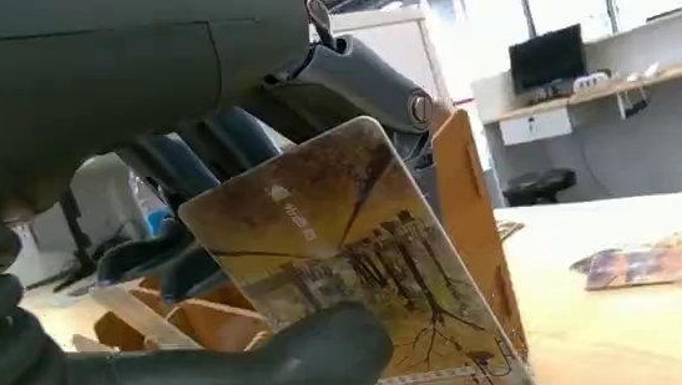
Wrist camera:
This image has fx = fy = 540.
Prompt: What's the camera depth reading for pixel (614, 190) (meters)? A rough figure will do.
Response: 2.6

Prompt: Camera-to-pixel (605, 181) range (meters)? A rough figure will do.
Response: 2.6

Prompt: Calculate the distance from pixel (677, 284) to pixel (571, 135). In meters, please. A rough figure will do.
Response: 2.6

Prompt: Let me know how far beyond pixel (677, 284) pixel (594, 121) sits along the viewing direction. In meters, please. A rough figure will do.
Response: 2.3

